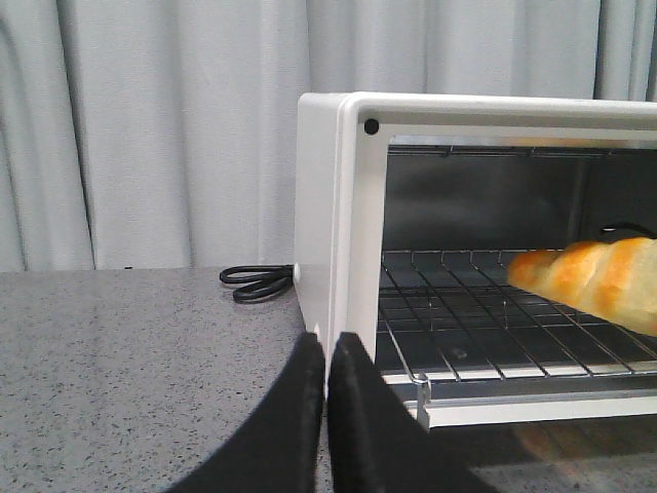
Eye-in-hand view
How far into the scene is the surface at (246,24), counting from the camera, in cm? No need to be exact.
Looks like 58 cm.
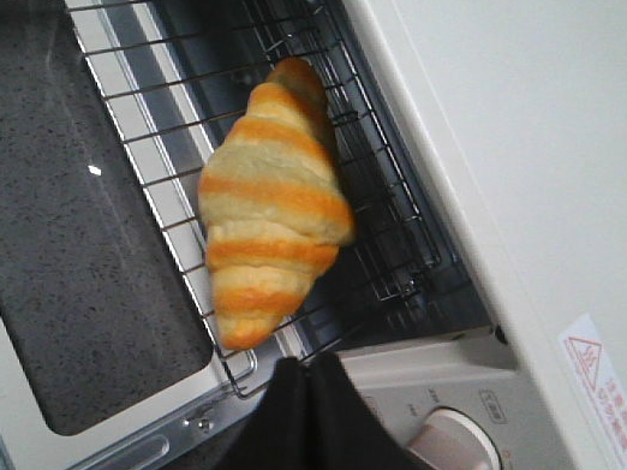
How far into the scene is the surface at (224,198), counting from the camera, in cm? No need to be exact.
Looks like 27 cm.
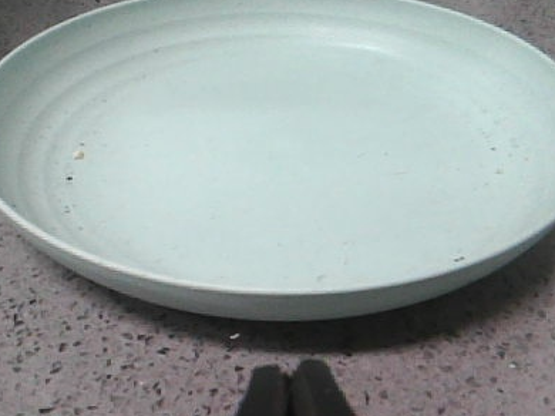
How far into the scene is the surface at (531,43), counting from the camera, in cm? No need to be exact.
Looks like 34 cm.
